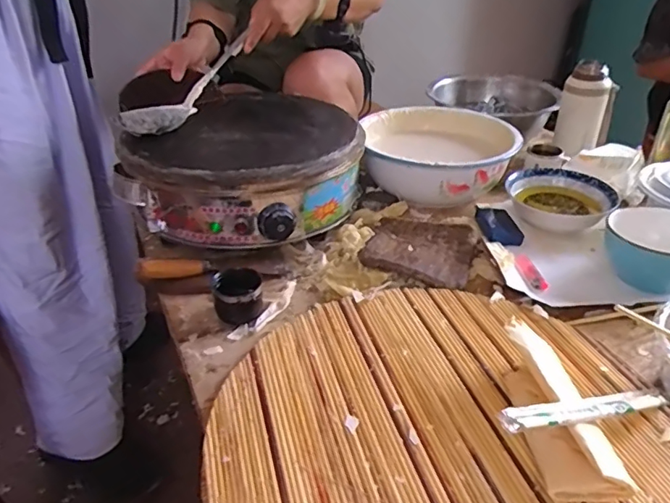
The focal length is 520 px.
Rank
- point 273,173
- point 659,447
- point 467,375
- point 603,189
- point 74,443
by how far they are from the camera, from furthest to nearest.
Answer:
1. point 74,443
2. point 603,189
3. point 273,173
4. point 467,375
5. point 659,447

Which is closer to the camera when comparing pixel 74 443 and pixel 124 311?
pixel 74 443

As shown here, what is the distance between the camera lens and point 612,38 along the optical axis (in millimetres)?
1915

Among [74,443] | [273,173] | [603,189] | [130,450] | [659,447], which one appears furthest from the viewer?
[130,450]

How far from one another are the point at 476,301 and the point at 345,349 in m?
0.194

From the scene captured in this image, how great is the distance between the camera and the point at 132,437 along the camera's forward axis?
3.693 ft

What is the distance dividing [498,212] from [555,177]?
124mm

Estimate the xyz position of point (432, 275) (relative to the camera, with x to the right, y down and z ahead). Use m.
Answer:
(0.134, 0.033, 0.715)

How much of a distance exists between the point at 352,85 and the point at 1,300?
0.848 m

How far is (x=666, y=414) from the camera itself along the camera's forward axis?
51.5cm

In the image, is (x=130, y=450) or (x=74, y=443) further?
(x=130, y=450)

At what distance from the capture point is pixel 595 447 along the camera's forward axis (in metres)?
0.426

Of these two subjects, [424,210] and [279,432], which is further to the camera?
[424,210]

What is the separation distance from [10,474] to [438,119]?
1.128 metres

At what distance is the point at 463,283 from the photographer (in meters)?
0.715

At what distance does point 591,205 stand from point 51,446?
3.487ft

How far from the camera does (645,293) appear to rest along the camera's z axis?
2.261 ft

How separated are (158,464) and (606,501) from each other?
2.872ft

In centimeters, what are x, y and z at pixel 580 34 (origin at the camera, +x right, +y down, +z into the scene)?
(94.0, -83.0, 199.1)

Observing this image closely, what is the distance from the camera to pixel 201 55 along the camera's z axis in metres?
1.028

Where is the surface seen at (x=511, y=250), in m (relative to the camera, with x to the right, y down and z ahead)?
(0.267, -0.002, 0.787)

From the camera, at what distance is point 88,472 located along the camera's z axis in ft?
3.475

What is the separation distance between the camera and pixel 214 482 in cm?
46.0
